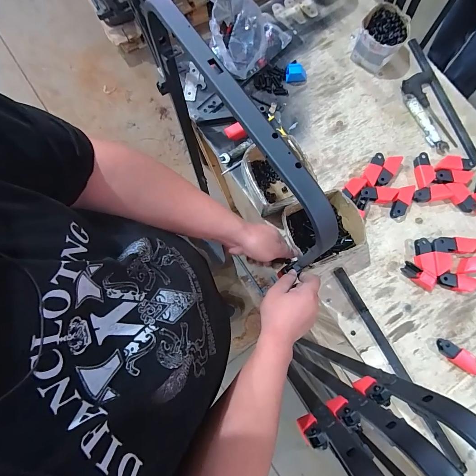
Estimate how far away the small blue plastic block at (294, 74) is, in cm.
73.0
